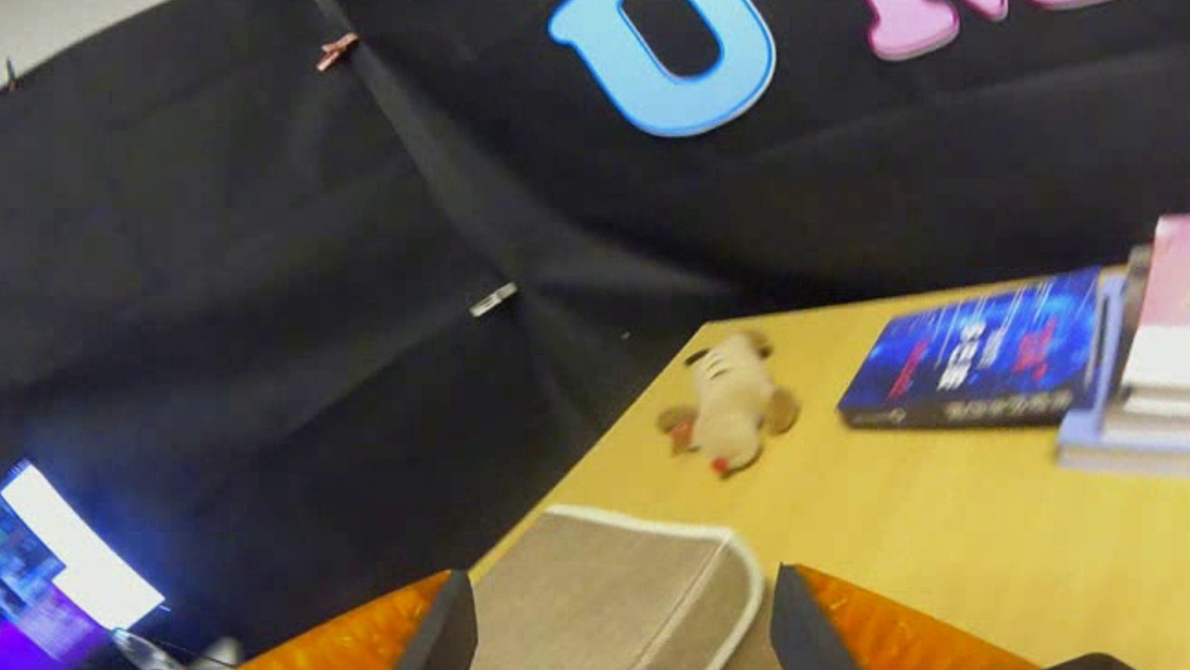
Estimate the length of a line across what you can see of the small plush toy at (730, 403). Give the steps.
True span: about 13.9 cm
Opposite edges: (671, 435), (772, 382)
Apparent span = sqrt((772 - 671)^2 + (435 - 382)^2) = 114 px
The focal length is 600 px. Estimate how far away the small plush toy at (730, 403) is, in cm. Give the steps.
Depth = focal length * true span / apparent span = 600 * 13.9 / 114 = 73.2 cm
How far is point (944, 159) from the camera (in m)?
0.655
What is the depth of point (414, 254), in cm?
118.5
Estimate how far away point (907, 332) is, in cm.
63.8
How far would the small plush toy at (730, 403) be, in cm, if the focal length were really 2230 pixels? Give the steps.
Depth = focal length * true span / apparent span = 2230 * 13.9 / 114 = 271.9 cm
